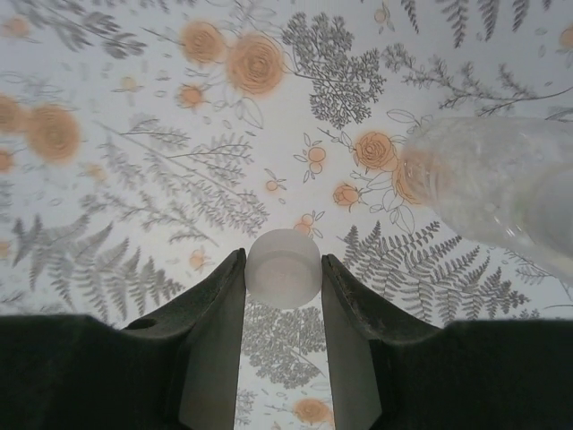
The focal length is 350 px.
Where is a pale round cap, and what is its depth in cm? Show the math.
Position in the image: (283, 270)
Edges: (283, 229), (283, 308)
Apparent size = 308 - 229 = 79 px
Actual size ~ 3.5 cm
Distance from the camera = focal length * actual size / apparent size = 350 * 3.5 / 79 = 15.5 cm
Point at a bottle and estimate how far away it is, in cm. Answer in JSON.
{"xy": [500, 206], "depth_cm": 26.4}
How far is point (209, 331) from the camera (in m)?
0.07
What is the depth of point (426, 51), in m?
0.24
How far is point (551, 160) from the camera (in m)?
0.24
